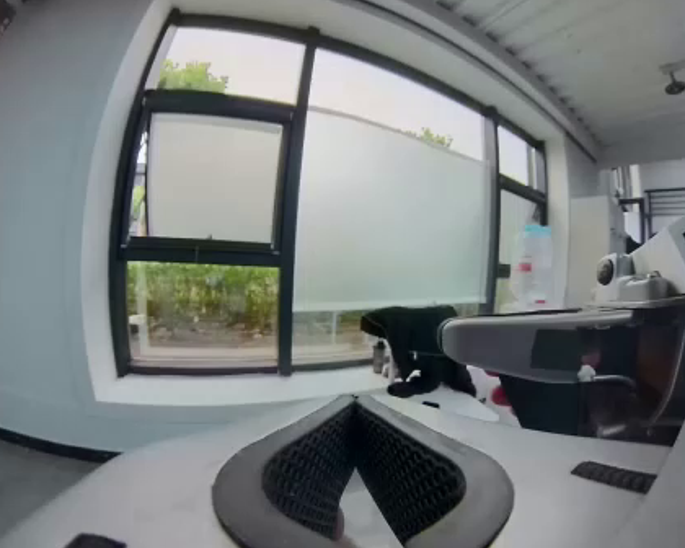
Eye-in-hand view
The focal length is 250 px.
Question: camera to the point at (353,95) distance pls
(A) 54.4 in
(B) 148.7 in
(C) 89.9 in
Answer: A

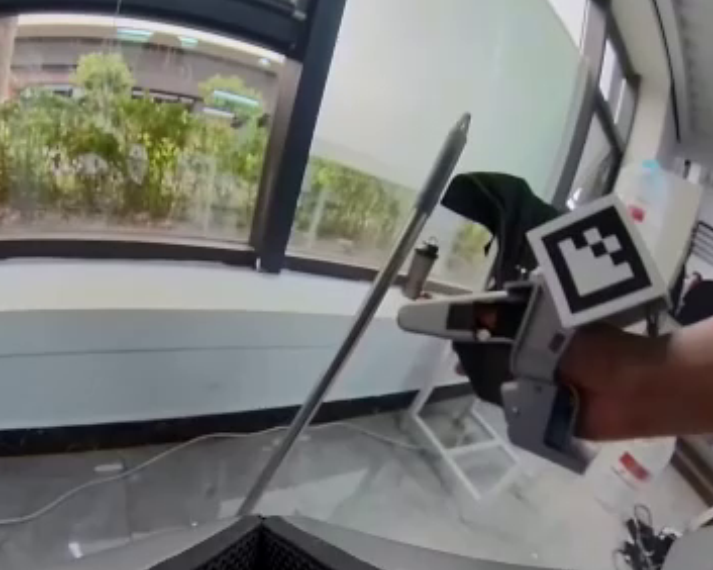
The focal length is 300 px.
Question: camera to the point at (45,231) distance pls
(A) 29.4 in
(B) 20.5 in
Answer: B

